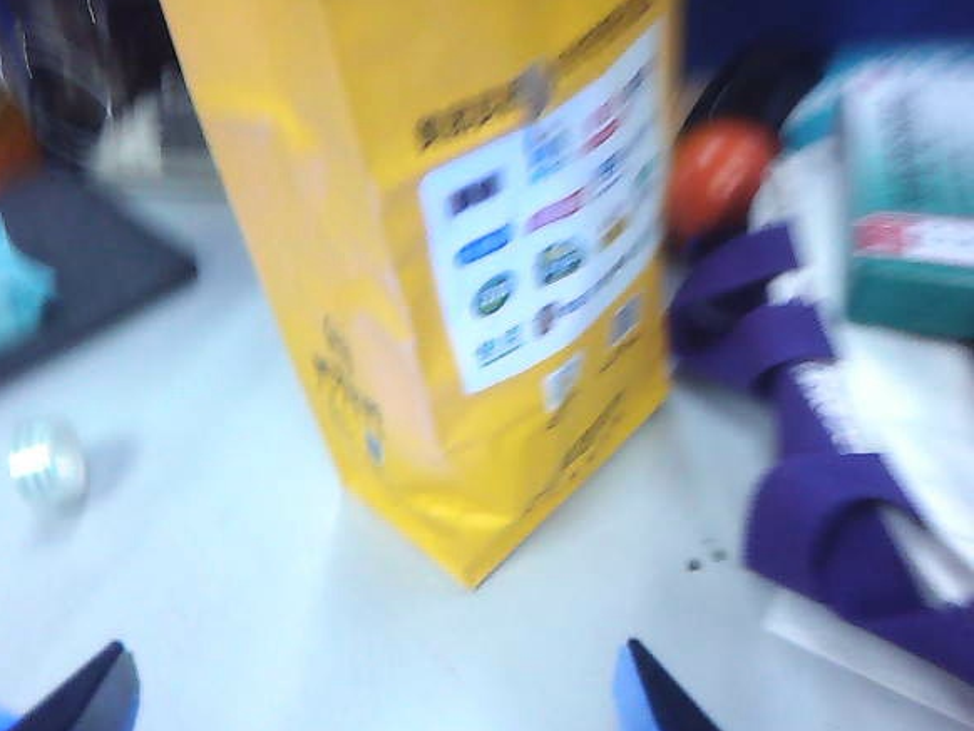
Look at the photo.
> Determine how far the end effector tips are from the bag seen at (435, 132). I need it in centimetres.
14.0 cm
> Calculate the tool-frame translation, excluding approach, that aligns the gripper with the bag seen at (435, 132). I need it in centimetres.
0.3 cm to the right, 2.8 cm up
